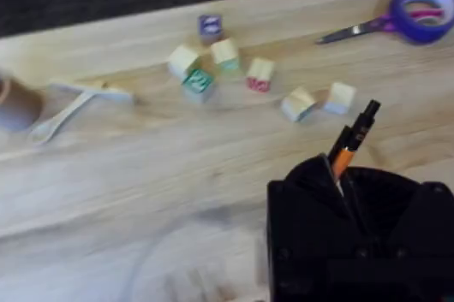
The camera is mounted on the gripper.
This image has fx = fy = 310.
[request] In the real world, how wide is the block at (262, 66)? Measure in inches. Just the number.
[reply] 1.2
[request] real length of the block at (262, 66)? Measure in inches. Just the number.
[reply] 1.9
